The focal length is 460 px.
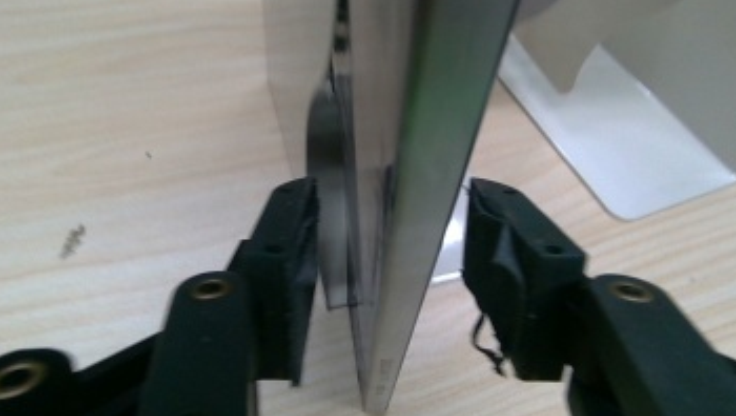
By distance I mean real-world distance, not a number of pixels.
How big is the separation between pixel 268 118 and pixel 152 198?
69 mm

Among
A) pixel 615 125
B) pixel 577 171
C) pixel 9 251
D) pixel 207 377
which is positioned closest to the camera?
pixel 207 377

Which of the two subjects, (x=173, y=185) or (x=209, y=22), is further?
(x=209, y=22)

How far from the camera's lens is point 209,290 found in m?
0.071

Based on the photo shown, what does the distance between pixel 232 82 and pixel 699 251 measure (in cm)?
24.6

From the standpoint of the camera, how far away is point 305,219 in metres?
0.091

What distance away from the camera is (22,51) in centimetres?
23.7

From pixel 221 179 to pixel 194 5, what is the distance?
144 mm

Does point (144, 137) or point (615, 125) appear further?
point (615, 125)

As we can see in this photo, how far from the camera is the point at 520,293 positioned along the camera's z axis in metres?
0.080

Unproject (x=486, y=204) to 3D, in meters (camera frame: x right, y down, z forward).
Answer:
(0.025, -0.001, 0.096)

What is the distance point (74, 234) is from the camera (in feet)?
0.593

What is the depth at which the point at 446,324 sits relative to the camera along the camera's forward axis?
0.590ft

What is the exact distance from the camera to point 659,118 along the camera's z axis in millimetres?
265

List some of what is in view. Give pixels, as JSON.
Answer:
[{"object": "book", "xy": [415, 152]}]

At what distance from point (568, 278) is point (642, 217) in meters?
0.176

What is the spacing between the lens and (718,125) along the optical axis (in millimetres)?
245

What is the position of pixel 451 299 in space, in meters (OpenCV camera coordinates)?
(0.033, 0.037, 0.186)
